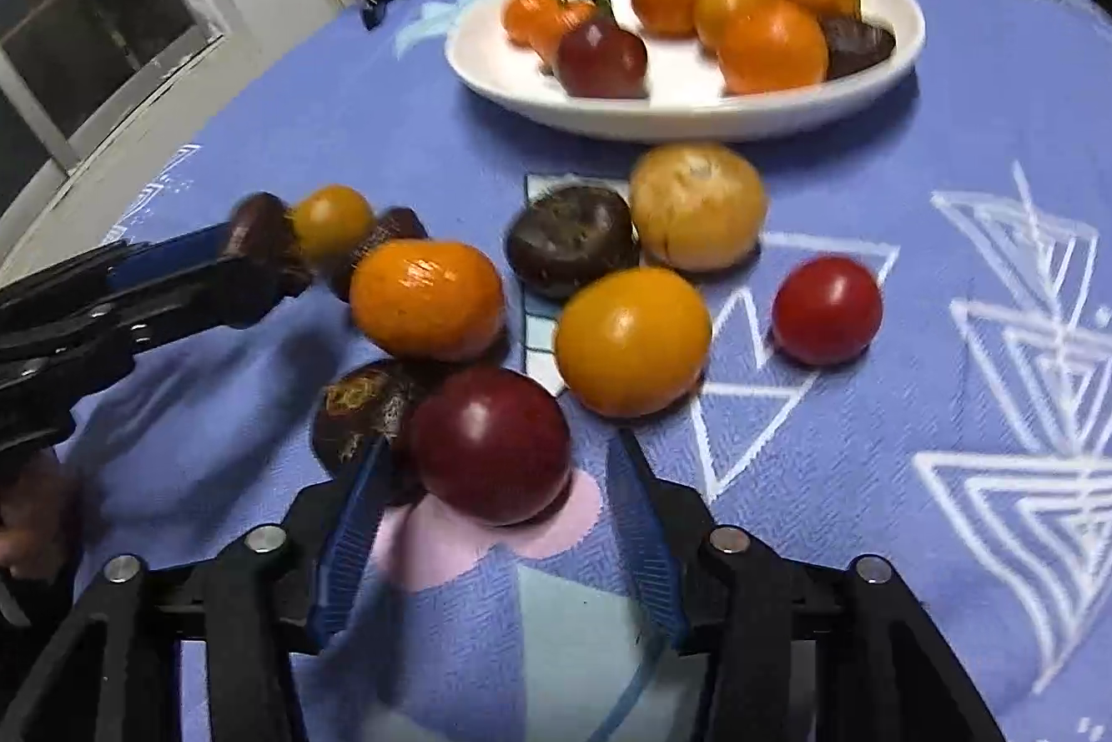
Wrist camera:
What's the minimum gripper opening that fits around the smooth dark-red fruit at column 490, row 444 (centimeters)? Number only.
4.0
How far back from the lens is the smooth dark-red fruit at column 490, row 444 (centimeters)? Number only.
11.1
